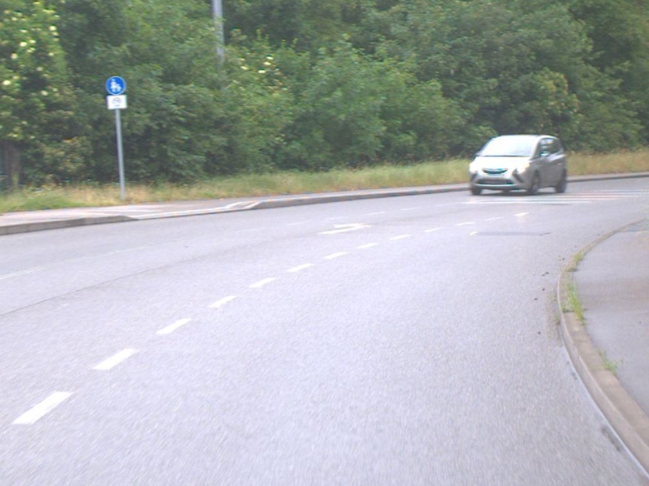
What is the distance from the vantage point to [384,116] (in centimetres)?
7779

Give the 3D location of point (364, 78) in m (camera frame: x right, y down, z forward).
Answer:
(1.36, -5.63, 79.27)

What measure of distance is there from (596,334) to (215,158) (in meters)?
43.3

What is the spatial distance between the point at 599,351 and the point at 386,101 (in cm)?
6194

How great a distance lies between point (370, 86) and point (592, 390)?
63356 mm

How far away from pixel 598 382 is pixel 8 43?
129ft

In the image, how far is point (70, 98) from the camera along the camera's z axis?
54.2 m

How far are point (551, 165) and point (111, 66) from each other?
13487mm

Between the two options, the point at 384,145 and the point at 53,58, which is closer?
the point at 53,58

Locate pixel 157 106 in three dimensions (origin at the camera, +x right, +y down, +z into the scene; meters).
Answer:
(-4.10, -3.32, 56.22)

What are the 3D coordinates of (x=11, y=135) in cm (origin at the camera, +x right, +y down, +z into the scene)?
(-729, -250, 5338)

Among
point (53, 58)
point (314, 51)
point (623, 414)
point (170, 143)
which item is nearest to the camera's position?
point (623, 414)

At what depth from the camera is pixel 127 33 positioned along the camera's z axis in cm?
5654

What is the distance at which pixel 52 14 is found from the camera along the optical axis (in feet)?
175

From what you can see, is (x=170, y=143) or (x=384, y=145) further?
(x=384, y=145)

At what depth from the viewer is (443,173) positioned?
73548 mm

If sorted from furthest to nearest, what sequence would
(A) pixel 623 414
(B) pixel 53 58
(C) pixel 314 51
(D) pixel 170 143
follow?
1. (C) pixel 314 51
2. (D) pixel 170 143
3. (B) pixel 53 58
4. (A) pixel 623 414

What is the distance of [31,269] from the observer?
26195mm

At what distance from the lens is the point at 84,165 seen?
54233mm

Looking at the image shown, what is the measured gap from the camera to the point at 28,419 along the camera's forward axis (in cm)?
1260

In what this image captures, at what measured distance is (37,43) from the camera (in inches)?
2077

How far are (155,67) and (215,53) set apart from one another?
10.1 ft
